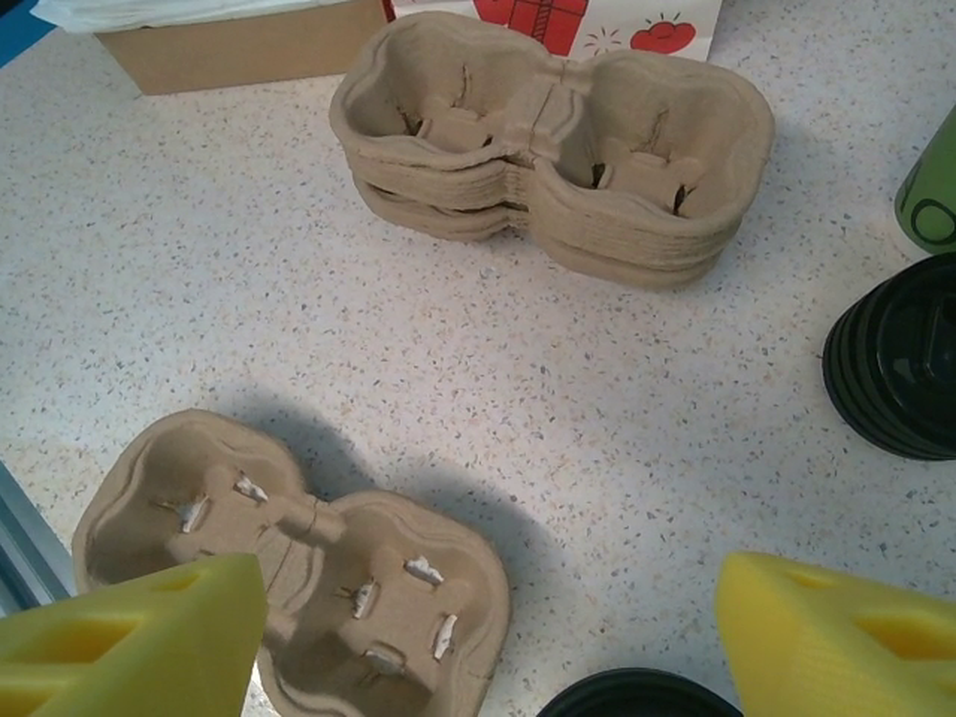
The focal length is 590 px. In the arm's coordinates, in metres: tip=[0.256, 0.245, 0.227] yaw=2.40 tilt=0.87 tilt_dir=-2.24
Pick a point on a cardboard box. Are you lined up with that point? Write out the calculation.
Cardboard box: at (317, 41)
Spot straight below the gripper: (528, 604)
Gap right in the image: about -0.132 m
Gap up in the image: about 0.367 m
Image right, in the arm's axes = (cos(yaw), sin(yaw)) = (cos(2.40), sin(2.40)) = (-0.737, 0.675)
Image up, in the arm's axes = (-sin(yaw), cos(yaw)) = (-0.675, -0.737)
Move = gap right * image right + gap up * image up = -0.132 * (-0.737, 0.675) + 0.367 * (-0.675, -0.737) = (-0.150, -0.360) m
New position = tip + move = (0.256, 0.245) + (-0.150, -0.360) = (0.106, -0.115) m
Length of the move = sqrt((-0.150)^2 + (-0.360)^2) = 0.390 m
Lined up (within 0.02 m)? 0.390 >= 0.02, so no
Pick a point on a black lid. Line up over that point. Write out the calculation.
Black lid: at (619, 693)
Spot straight below the gripper: (528, 604)
Gap right in the image: about 0.029 m
Gap up in the image: about -0.027 m
Image right, in the arm's axes = (cos(yaw), sin(yaw)) = (cos(2.40), sin(2.40)) = (-0.737, 0.675)
Image up, in the arm's axes = (-sin(yaw), cos(yaw)) = (-0.675, -0.737)
Move = gap right * image right + gap up * image up = 0.029 * (-0.737, 0.675) + (-0.027) * (-0.675, -0.737) = (-0.003, 0.039) m
New position = tip + move = (0.256, 0.245) + (-0.003, 0.039) = (0.253, 0.284) m
Length of the move = sqrt((-0.003)^2 + 0.039^2) = 0.039 m
Lined up already (within 0.02 m)? 0.039 >= 0.02, so no
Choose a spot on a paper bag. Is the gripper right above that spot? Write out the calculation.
Paper bag: at (575, 29)
Spot straight below the gripper: (528, 604)
Gap right in the image: about 0.048 m
Gap up in the image: about 0.353 m
Image right, in the arm's axes = (cos(yaw), sin(yaw)) = (cos(2.40), sin(2.40)) = (-0.737, 0.675)
Image up, in the arm's axes = (-sin(yaw), cos(yaw)) = (-0.675, -0.737)
Move = gap right * image right + gap up * image up = 0.048 * (-0.737, 0.675) + 0.353 * (-0.675, -0.737) = (-0.274, -0.228) m
New position = tip + move = (0.256, 0.245) + (-0.274, -0.228) = (-0.018, 0.017) m
Length of the move = sqrt((-0.274)^2 + (-0.228)^2) = 0.356 m
Lined up (within 0.02 m)? 0.356 >= 0.02, so no
